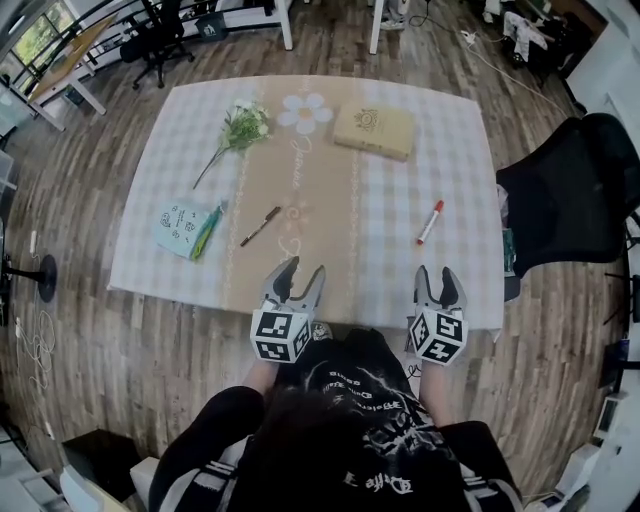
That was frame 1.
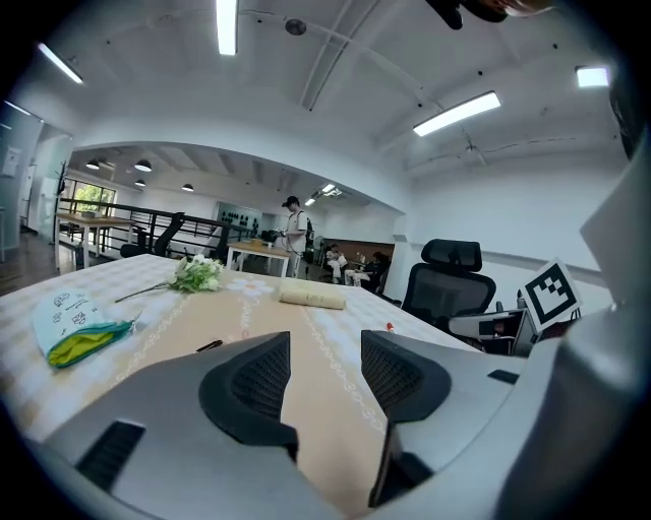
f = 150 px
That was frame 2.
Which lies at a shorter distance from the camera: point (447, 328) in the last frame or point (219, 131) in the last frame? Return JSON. {"estimate": "point (447, 328) in the last frame"}
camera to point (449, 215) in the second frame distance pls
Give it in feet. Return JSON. {"estimate_ft": 8.7}
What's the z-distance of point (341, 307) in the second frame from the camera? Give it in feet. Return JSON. {"estimate_ft": 1.7}
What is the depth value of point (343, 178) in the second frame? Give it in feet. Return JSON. {"estimate_ft": 9.1}
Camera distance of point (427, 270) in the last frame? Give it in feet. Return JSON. {"estimate_ft": 2.9}
